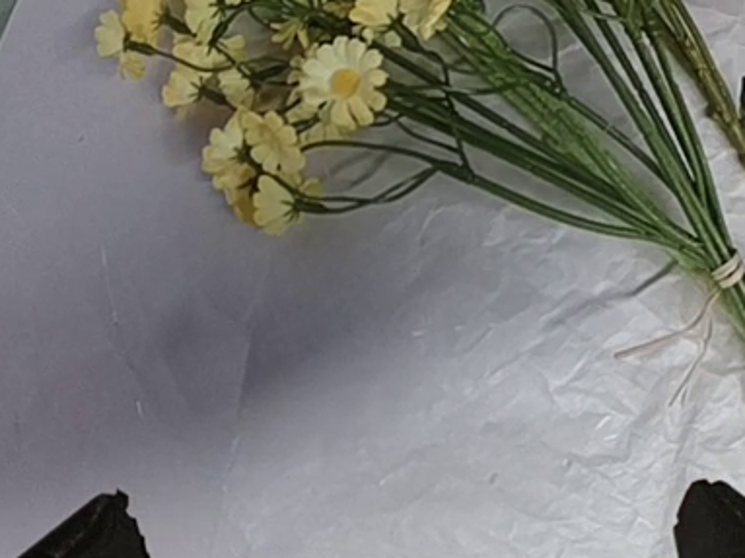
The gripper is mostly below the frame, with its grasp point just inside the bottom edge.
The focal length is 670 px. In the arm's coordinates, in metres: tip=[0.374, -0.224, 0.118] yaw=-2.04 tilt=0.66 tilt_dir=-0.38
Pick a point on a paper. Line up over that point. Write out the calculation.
Paper: at (372, 426)
Spot straight below the gripper: (434, 440)
Offset right in the picture ~ -0.018 m
Offset up in the picture ~ 0.004 m
Picture right, in the arm's axes = (cos(yaw), sin(yaw)) = (cos(-2.04), sin(-2.04)) = (-0.452, -0.892)
Picture up, in the arm's axes = (-sin(yaw), cos(yaw)) = (0.892, -0.452)
Move = offset right * picture right + offset up * picture up = -0.018 * (-0.452, -0.892) + 0.004 * (0.892, -0.452) = (0.012, 0.014) m
New position = tip + move = (0.374, -0.224) + (0.012, 0.014) = (0.386, -0.210) m
Length of the move = sqrt(0.012**2 + 0.014**2) = 0.018 m
Already lined up (within 0.02 m)? 0.018 < 0.02, so yes
